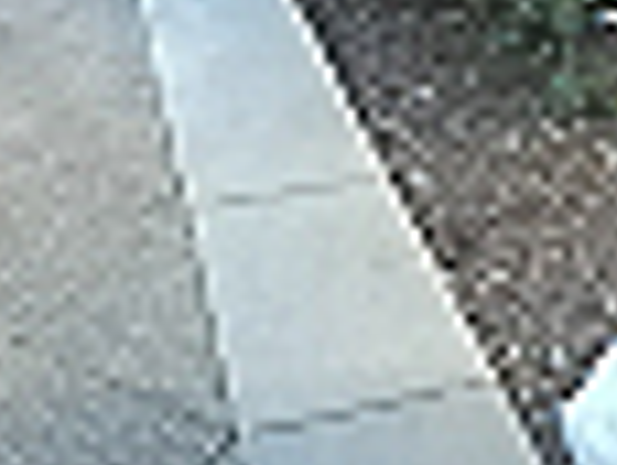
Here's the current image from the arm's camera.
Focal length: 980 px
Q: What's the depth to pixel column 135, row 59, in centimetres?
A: 252.4 cm
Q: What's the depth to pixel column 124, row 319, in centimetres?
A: 189.4 cm
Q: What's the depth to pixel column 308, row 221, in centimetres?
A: 205.4 cm
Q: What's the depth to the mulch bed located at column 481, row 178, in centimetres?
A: 213.3 cm
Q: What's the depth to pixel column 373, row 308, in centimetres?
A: 187.1 cm
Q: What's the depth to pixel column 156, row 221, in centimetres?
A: 208.6 cm
